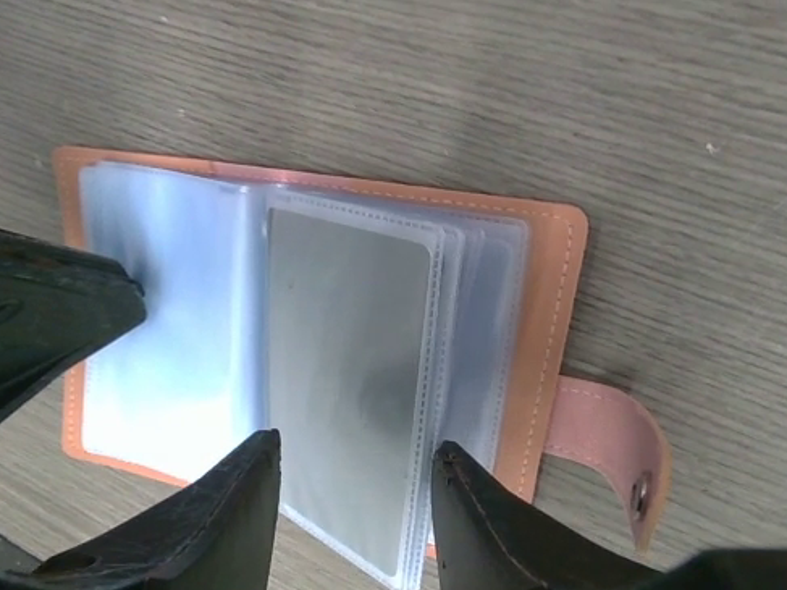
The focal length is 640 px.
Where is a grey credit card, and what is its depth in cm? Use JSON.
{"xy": [349, 286], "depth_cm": 15.6}
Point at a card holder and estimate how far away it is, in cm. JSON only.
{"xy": [629, 451], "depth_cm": 15.0}
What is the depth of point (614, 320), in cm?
14.6
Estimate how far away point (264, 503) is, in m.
0.13
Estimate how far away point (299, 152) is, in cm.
16.4
